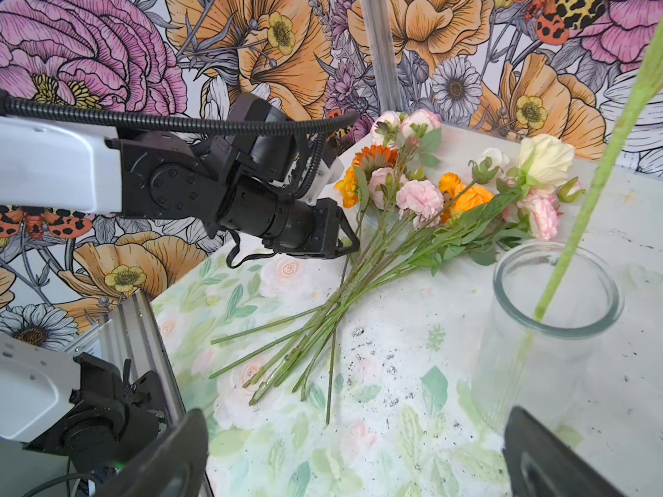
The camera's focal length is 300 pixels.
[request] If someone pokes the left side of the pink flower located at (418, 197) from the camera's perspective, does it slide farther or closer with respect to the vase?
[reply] Closer.
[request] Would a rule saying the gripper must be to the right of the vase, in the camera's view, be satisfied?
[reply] No.
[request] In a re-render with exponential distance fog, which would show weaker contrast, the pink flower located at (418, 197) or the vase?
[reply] The pink flower.
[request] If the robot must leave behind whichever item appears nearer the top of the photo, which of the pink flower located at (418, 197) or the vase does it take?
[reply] The vase.
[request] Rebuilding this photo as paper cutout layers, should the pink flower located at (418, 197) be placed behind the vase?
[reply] Yes.
